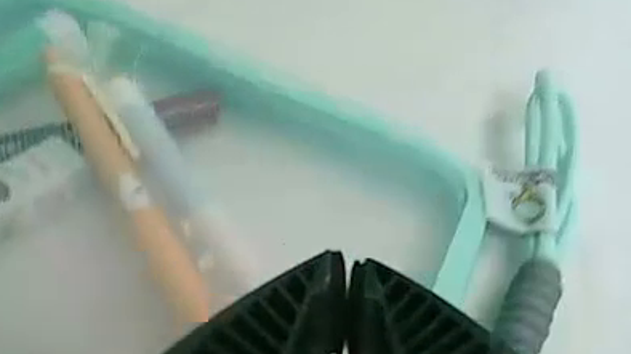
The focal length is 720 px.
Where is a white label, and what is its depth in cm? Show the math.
Position in the image: (518, 196)
Endpoints: (486, 201), (554, 201)
Span in the image = 554 − 486 = 68 px
Actual span ≈ 2.6 cm
Depth = focal length × actual span ÷ span in the image = 720 × 2.6 ÷ 68 = 27.5 cm
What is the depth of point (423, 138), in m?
0.289
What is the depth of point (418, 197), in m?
0.280
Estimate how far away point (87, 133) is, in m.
0.242
